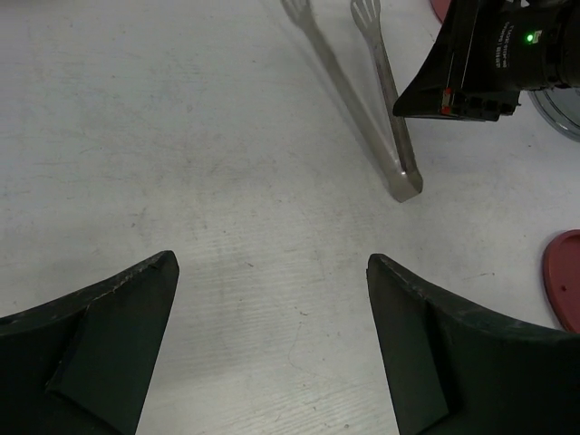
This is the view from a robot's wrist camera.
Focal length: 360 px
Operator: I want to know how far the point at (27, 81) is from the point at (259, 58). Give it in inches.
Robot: They're about 8.1 inches apart.
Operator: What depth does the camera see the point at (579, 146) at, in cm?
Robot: About 47.9 centimetres from the camera.
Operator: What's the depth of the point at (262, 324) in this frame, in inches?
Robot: The depth is 10.7 inches.
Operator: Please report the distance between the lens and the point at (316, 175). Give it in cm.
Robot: About 33.5 centimetres.
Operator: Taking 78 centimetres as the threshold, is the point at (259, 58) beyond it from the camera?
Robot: Nope.
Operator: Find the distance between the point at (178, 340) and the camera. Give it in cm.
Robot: Roughly 25.0 centimetres from the viewpoint.
